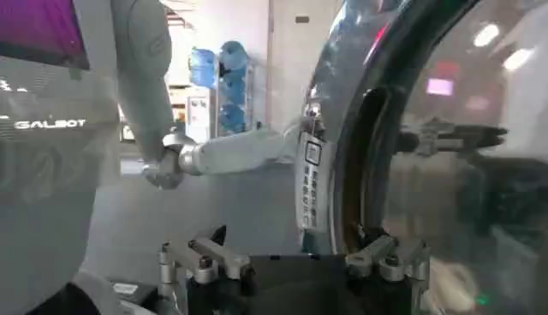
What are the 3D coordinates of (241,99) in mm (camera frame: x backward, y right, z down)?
(-3175, -386, -703)

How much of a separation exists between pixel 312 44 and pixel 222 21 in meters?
1.075

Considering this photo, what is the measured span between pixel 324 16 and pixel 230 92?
1.349 meters

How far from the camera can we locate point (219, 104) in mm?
3211

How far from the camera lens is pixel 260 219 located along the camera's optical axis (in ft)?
5.700

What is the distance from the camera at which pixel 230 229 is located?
1.566m

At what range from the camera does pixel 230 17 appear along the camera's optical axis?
3.196 m

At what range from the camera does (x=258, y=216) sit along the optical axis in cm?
178.7

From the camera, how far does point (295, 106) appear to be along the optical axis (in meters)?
3.366

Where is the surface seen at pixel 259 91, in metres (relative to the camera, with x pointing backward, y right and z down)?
(-3.370, -0.204, -0.849)

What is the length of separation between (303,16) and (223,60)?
40.40 inches

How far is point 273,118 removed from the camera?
3.429m

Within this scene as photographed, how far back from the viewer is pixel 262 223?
1.660m

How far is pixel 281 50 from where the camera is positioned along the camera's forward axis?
3.232 m

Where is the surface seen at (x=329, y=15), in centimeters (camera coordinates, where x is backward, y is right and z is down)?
(-308.2, 59.2, -161.8)
